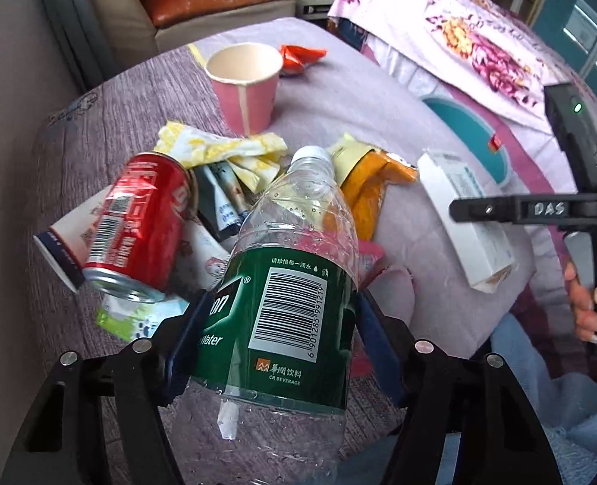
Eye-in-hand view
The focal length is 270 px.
[request] depth of point [256, 294]
Answer in cm.
[reply] 9
[request] Going by depth from the camera, is point [439, 165] the nearer one relative to point [120, 264]? Write 1 for yes and 0 for no.
[reply] 0
[request] How far is point [350, 243] away from point [92, 282]? Answer in cm.
[reply] 16
[request] I'm trying to figure out how much farther back point [350, 243] is than point [262, 402]. Any idea? Answer in cm.
[reply] 5
[request] How far does the camera sit from point [92, 282]? Answer in cm.
[reply] 13
[request] Give me the depth of point [246, 159]. Answer in cm.
[reply] 23
[request] Quick check: how far is point [256, 294] from point [120, 264]? Answer in cm.
[reply] 9
